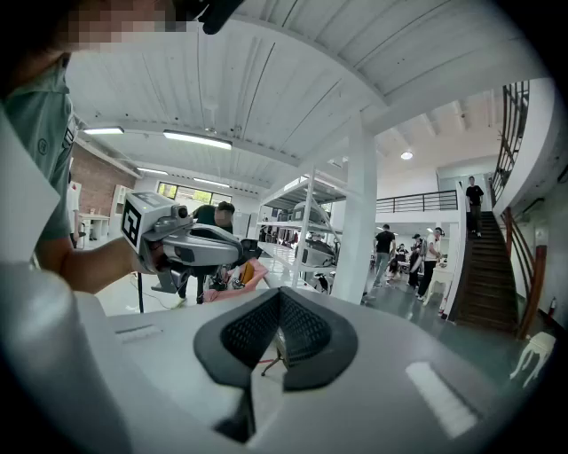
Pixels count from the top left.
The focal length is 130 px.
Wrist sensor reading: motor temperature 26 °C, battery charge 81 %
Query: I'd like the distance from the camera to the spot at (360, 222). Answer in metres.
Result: ~1.14 meters.
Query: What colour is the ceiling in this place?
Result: The ceiling is white.
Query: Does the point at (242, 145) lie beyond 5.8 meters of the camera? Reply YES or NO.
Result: NO.
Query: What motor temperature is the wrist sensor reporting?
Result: The wrist sensor reports a motor temperature of 26 °C.
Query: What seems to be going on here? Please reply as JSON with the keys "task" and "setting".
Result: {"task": "someone appears to be holding or operating a hand-held gripper device, though the exact task isn't clear", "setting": "a large indoor workspace with several people around"}
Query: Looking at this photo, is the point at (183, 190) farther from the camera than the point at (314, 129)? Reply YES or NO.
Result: YES.
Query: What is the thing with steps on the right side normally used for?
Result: Walking between floors
